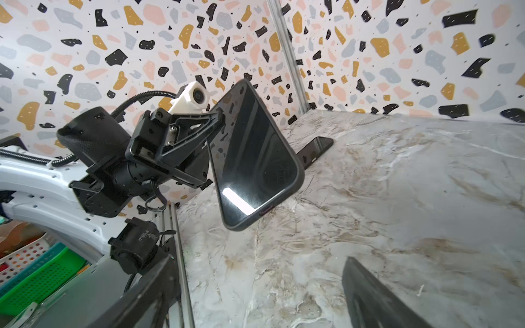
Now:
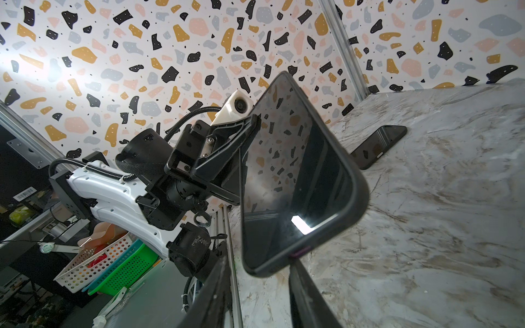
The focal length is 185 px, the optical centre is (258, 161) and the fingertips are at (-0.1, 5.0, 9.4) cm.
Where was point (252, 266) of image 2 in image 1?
[232, 224]
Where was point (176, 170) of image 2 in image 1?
[139, 156]
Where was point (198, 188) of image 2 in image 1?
[159, 173]
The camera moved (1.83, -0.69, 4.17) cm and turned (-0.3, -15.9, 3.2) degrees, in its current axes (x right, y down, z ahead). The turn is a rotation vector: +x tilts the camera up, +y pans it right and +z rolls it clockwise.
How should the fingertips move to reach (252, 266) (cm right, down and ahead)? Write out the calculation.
Match in image 1: (232, 224)
Lens distortion: small
With the camera's turn undone = (232, 224) rotated by (0.3, 15.9, -3.2) degrees = (287, 223)
Shift in y = 223 - 266 = -43 px
Pixels from centre = 223 - 161 = 62 px
Depth = (focal length * move down - pixels from centre * move ahead) / shift = (185 * (-0.69) - 62 * 4.17) / (-43) = (-127.65 - 258.54) / (-43) = -386.19 / (-43) = 9.0 cm
Right of the camera ~ -0.3 cm
Down from the camera ~ 4.8 cm
Offset = (right, down, depth) - fingertips = (-0.3, 4.8, 9.0) - (-0.1, 5.0, 9.4) = (-0.2, -0.2, -0.4) cm
Between the fingers? yes
